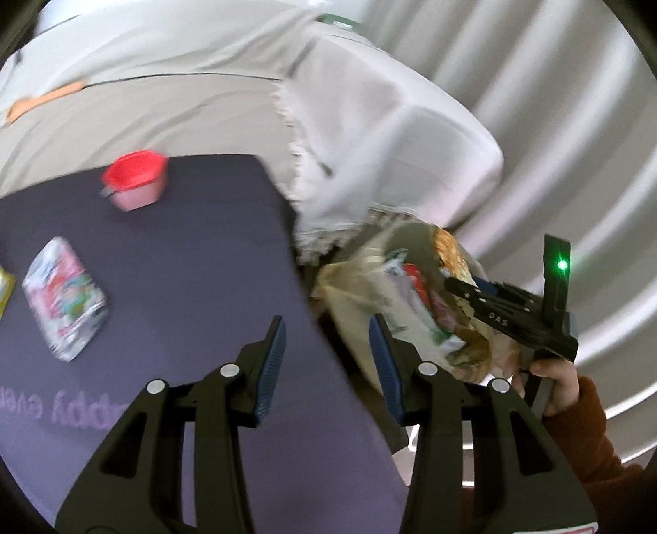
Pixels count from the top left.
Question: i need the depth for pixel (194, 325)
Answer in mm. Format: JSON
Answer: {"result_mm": 163}

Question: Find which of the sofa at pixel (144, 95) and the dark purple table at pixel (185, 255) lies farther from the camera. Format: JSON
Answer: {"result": "sofa"}

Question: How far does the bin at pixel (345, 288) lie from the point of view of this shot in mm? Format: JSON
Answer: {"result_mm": 286}

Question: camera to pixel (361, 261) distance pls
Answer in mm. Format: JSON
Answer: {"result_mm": 268}

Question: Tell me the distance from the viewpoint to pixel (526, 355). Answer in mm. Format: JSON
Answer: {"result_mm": 185}

